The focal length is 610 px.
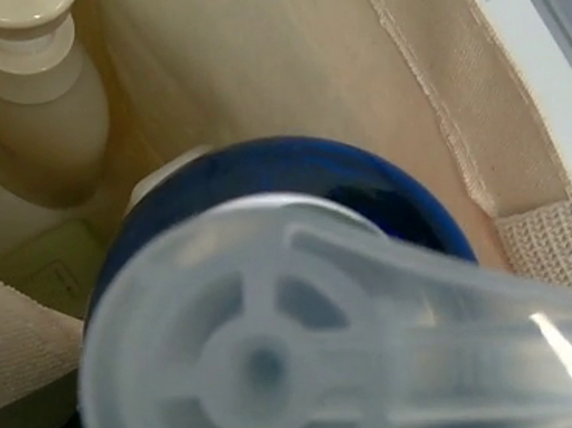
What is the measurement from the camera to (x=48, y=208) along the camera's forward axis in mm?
381

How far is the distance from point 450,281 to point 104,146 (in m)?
0.287

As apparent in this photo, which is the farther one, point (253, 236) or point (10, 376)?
point (10, 376)

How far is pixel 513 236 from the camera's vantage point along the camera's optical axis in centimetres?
16.8

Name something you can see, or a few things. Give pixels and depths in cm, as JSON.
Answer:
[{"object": "beige pump bottle", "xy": [19, 72], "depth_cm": 24.1}]

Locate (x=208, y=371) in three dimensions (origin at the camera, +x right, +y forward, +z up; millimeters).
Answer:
(-8, 65, -17)

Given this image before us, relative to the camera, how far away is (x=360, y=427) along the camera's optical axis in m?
0.063

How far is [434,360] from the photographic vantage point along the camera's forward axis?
6.5cm

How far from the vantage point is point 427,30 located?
0.178m

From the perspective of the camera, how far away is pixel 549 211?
0.516 ft

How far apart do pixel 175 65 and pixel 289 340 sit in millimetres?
211

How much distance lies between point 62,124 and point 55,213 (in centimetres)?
11.6

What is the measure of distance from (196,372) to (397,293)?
0.078 feet

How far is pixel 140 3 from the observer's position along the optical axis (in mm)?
243

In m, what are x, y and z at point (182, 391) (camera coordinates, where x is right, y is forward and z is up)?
(-0.011, 0.065, -0.019)

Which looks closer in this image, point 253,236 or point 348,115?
point 253,236

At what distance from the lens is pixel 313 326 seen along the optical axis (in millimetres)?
66
